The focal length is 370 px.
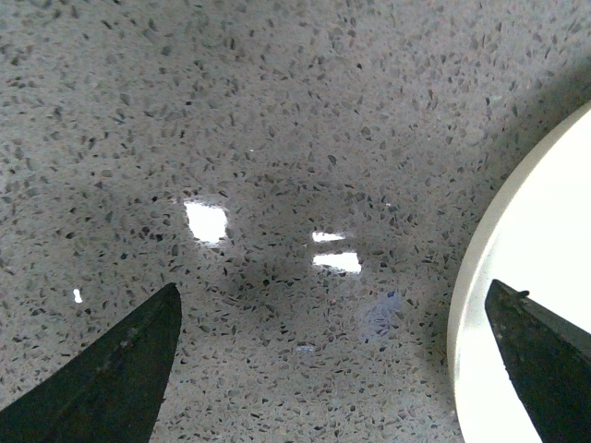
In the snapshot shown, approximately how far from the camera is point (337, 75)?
0.109 meters

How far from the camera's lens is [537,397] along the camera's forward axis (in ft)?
0.272

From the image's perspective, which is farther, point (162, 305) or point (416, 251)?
point (416, 251)

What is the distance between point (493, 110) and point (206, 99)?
90mm

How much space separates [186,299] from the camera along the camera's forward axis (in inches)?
4.64

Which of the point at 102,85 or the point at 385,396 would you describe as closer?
the point at 102,85

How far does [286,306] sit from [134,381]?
2.18 inches

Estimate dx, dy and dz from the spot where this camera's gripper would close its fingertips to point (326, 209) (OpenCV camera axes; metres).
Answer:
(0.000, -0.024, 0.015)

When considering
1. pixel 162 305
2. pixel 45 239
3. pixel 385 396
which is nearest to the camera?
pixel 162 305

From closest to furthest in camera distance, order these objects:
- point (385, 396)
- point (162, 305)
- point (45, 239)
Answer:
point (162, 305), point (45, 239), point (385, 396)

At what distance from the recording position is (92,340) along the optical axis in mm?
117

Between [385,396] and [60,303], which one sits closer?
[60,303]

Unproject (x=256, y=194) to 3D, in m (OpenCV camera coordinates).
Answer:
(-0.012, -0.010, 0.113)

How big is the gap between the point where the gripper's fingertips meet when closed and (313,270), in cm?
2.0

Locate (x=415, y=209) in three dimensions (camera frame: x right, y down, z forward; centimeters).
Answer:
(3.9, -0.6, 12.1)

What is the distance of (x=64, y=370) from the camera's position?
67 mm

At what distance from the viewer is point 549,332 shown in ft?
0.255

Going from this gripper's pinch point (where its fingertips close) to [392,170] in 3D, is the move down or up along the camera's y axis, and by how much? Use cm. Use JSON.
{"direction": "up", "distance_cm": 3.6}

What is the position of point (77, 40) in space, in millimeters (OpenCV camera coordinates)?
(-59, -51, 100)

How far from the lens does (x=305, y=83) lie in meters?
0.109

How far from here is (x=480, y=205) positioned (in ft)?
0.403

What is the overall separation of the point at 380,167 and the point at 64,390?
9.8cm

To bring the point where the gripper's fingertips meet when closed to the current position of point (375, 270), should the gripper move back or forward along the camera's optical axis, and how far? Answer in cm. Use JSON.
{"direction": "forward", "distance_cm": 2.1}

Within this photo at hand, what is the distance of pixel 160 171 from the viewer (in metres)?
0.109

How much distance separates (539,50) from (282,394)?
14.2 cm

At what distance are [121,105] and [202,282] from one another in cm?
5.7

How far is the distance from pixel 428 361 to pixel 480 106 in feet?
0.293
